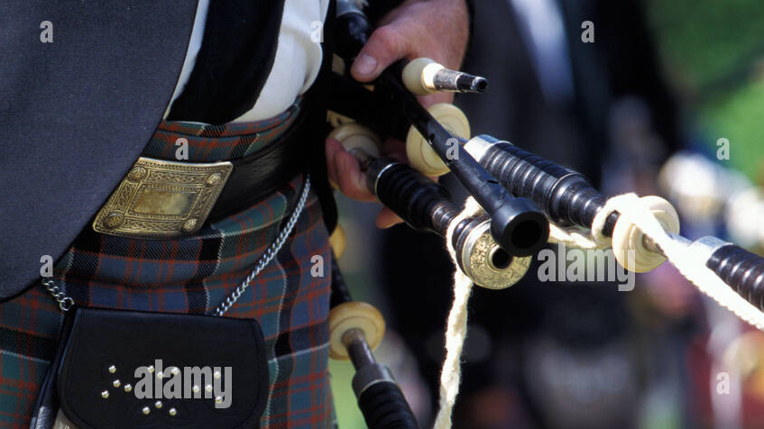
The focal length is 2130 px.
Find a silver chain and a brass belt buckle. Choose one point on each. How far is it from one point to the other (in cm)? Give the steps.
Silver chain: at (241, 288), depth ≈ 162.3 cm
Brass belt buckle: at (162, 198), depth ≈ 154.6 cm
Difference in the image plane ≈ 8.5 cm
Depth difference = 162.3 - 154.6 = 7.7 cm
Straight-line distance = √(difference in the image plane² + depth difference²) = √(8.5² + 7.7²) = 11.5 cm
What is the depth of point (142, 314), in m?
1.556
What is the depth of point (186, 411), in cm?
157.6
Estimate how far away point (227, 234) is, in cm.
160.1
